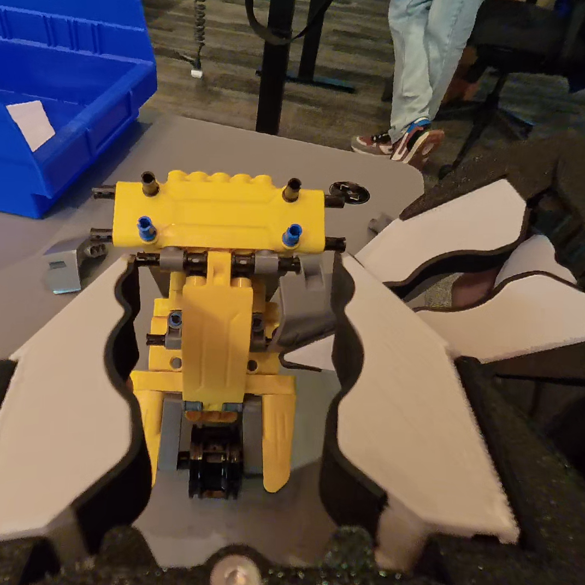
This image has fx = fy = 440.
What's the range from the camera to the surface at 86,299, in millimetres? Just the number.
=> 103
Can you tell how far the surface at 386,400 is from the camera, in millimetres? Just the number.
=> 84
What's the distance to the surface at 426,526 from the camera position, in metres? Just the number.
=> 0.064
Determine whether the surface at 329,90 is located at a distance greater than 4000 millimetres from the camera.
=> No
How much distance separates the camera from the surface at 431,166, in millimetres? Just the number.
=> 2015
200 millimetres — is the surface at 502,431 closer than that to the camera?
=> Yes
